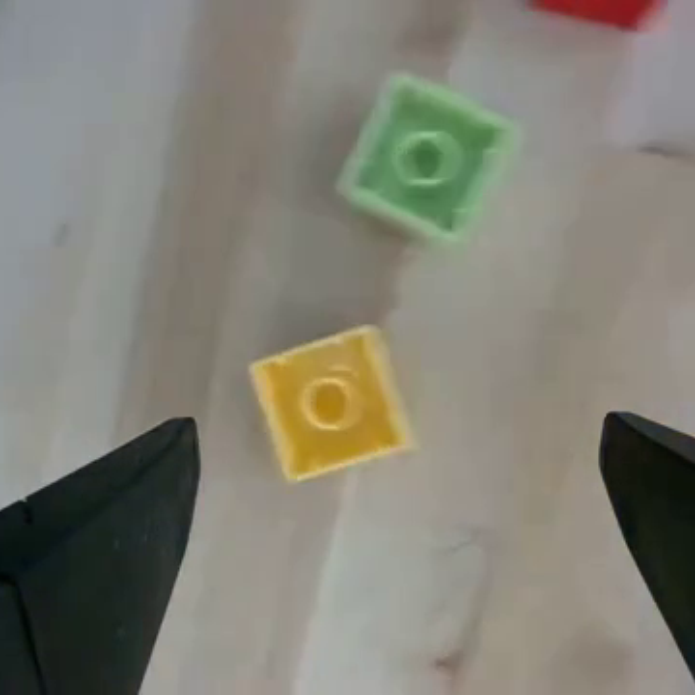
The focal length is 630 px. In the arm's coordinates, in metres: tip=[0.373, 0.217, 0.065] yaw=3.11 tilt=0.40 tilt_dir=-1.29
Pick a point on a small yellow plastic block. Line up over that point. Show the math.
Small yellow plastic block: pixel (331, 404)
Spot straight below the gripper: (425, 414)
Gap right in the picture: about -0.023 m
Gap up in the picture: about 0.004 m
Picture right, in the arm's axes = (cos(yaw), sin(yaw)) = (cos(3.11), sin(3.11)) = (-1.000, 0.032)
Picture up, in the arm's axes = (-sin(yaw), cos(yaw)) = (-0.032, -1.000)
Move = gap right * picture right + gap up * picture up = -0.023 * (-1.000, 0.032) + 0.004 * (-0.032, -1.000) = (0.023, -0.005) m
Goal = tip + move = (0.373, 0.217) + (0.023, -0.005) = (0.396, 0.212) m
Distance to move = sqrt(0.023^2 + (-0.005)^2) = 0.024 m
Lined up to begin with (within 0.02 m)? 0.024 >= 0.02, so no
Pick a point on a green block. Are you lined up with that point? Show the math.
Green block: pixel (433, 147)
Spot straight below the gripper: (425, 414)
Gap right in the picture: about 0.002 m
Gap up in the picture: about 0.068 m
Picture right, in the arm's axes = (cos(yaw), sin(yaw)) = (cos(3.11), sin(3.11)) = (-1.000, 0.032)
Picture up, in the arm's axes = (-sin(yaw), cos(yaw)) = (-0.032, -1.000)
Move = gap right * picture right + gap up * picture up = 0.002 * (-1.000, 0.032) + 0.068 * (-0.032, -1.000) = (-0.004, -0.068) m
Goal = tip + move = (0.373, 0.217) + (-0.004, -0.068) = (0.369, 0.149) m
Distance to move = sqrt((-0.004)^2 + (-0.068)^2) = 0.068 m
Lined up (within 0.02 m)? 0.068 >= 0.02, so no
